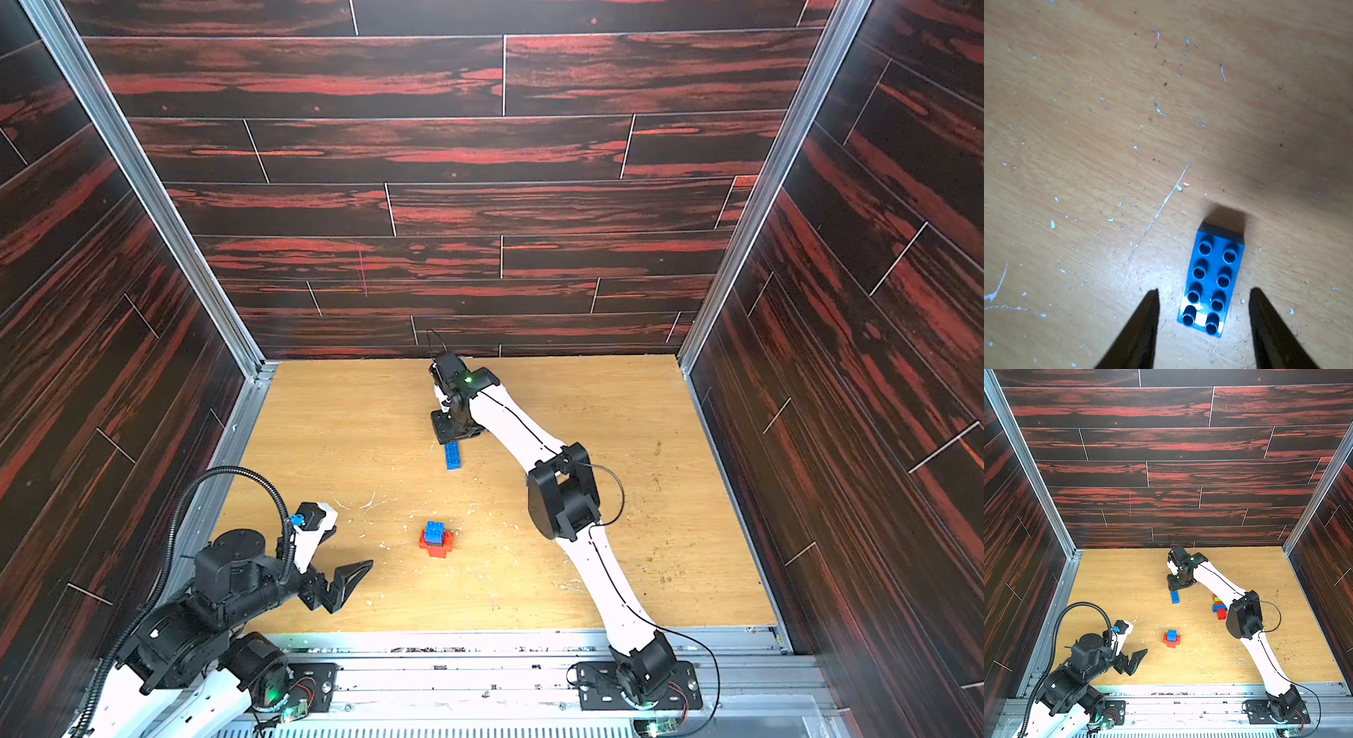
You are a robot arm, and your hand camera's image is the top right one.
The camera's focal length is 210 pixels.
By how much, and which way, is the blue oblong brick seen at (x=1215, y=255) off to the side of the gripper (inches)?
0.4 inches right.
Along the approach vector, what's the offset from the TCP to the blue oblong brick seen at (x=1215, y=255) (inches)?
About 1.4 inches.
